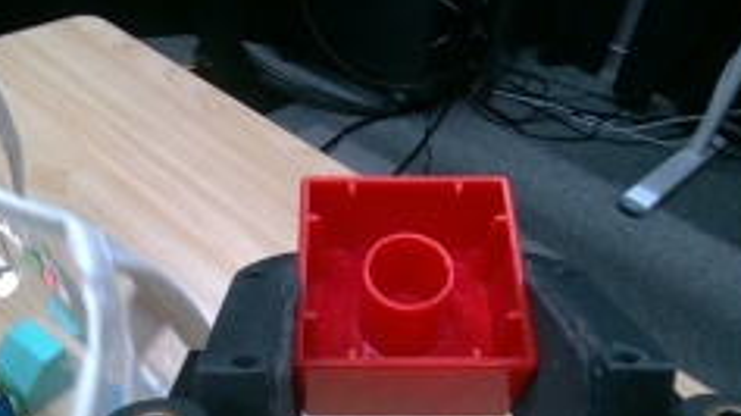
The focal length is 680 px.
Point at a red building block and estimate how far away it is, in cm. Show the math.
Location: (411, 329)
Endpoints: (415, 179), (415, 414)
Size in the image = 414 - 179 = 235 px
Real size: about 3.4 cm
Depth = focal length * real size / size in the image = 680 * 3.4 / 235 = 9.8 cm
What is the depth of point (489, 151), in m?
1.781
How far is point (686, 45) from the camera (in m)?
1.909
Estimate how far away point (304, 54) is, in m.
1.825
